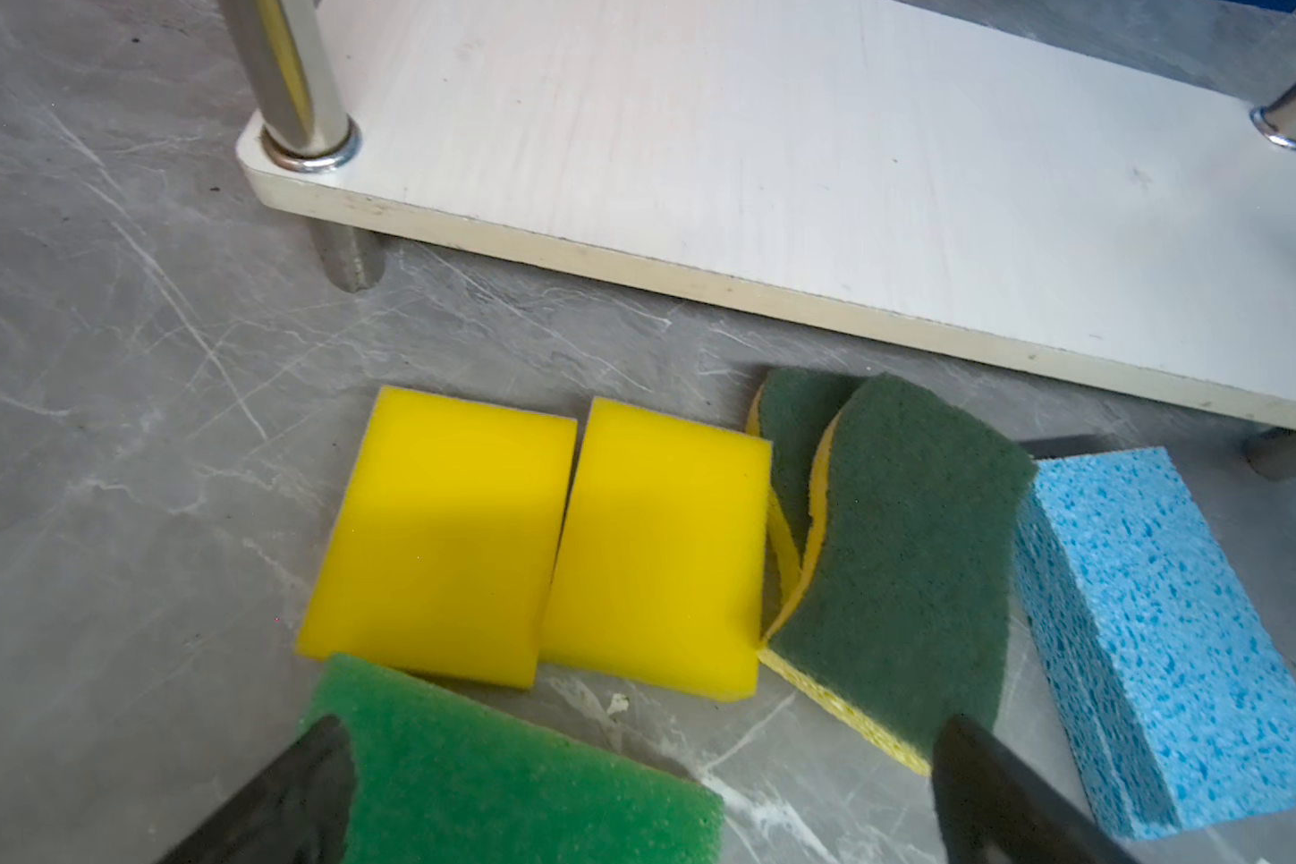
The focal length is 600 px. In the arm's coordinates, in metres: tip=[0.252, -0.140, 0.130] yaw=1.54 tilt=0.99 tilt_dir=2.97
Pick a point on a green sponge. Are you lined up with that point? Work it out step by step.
Green sponge: pixel (520, 842)
Going straight down, the gripper lands at: (582, 764)
Gap right in the picture ≈ -0.015 m
Gap up in the picture ≈ -0.015 m
Picture right, in the arm's axes = (cos(yaw), sin(yaw)) = (cos(1.54), sin(1.54)) = (0.031, 1.000)
Picture up, in the arm's axes = (-sin(yaw), cos(yaw)) = (-1.000, 0.031)
Move = gap right × picture right + gap up × picture up = -0.015 × (0.031, 1.000) + (-0.015) × (-1.000, 0.031) = (0.015, -0.015) m
New position = tip + move = (0.252, -0.140) + (0.015, -0.015) = (0.267, -0.155) m
Length of the move = √(0.015² + (-0.015)²) = 0.021 m
Lined up (within 0.02 m)? 0.021 ≥ 0.02, so no
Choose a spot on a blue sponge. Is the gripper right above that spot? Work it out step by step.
Blue sponge: pixel (1195, 734)
Going straight down, the gripper lands at: (582, 764)
Gap right in the picture ≈ 0.217 m
Gap up in the picture ≈ 0.007 m
Picture right, in the arm's axes = (cos(yaw), sin(yaw)) = (cos(1.54), sin(1.54)) = (0.031, 1.000)
Picture up, in the arm's axes = (-sin(yaw), cos(yaw)) = (-1.000, 0.031)
Move = gap right × picture right + gap up × picture up = 0.217 × (0.031, 1.000) + 0.007 × (-1.000, 0.031) = (0.000, 0.217) m
New position = tip + move = (0.252, -0.140) + (0.000, 0.217) = (0.252, 0.077) m
Length of the move = √(0.000² + 0.217²) = 0.217 m
Lined up (within 0.02 m)? 0.217 ≥ 0.02, so no
